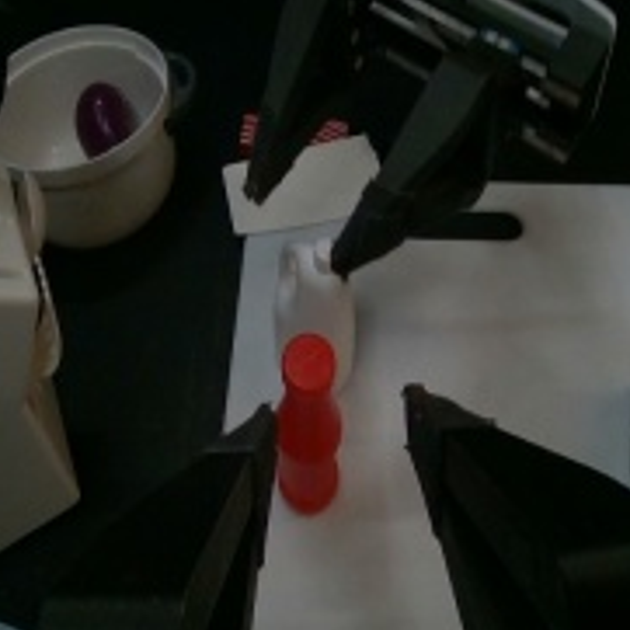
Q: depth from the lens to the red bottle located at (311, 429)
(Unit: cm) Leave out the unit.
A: 23.5
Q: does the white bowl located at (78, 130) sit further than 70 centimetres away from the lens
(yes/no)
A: No
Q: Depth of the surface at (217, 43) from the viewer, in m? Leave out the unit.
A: 0.488
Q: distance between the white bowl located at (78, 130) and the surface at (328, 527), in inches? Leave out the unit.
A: 11.0
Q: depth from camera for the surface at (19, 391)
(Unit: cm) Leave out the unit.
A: 22.6
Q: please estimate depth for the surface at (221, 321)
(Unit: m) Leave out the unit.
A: 0.338
